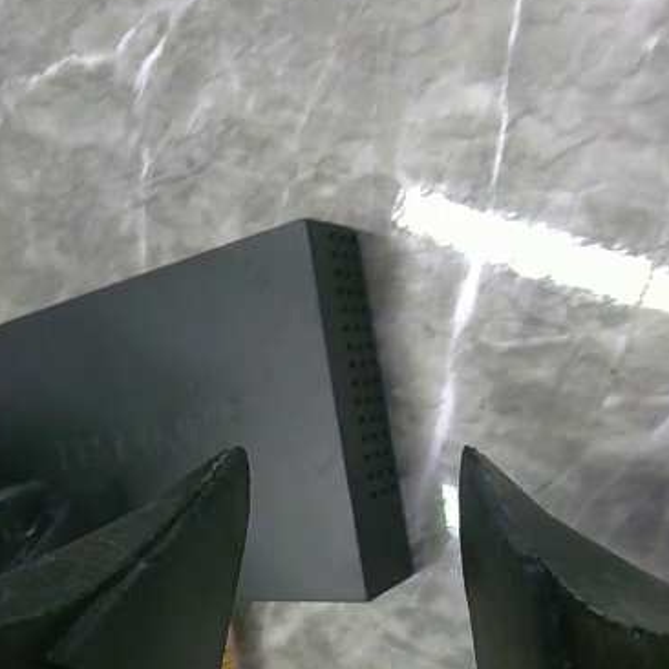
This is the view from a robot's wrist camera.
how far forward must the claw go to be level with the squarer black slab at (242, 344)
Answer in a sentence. The along-axis distance from the fingertips to the squarer black slab at (242, 344) works out to 0.053 meters.
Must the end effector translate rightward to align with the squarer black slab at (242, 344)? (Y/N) N.
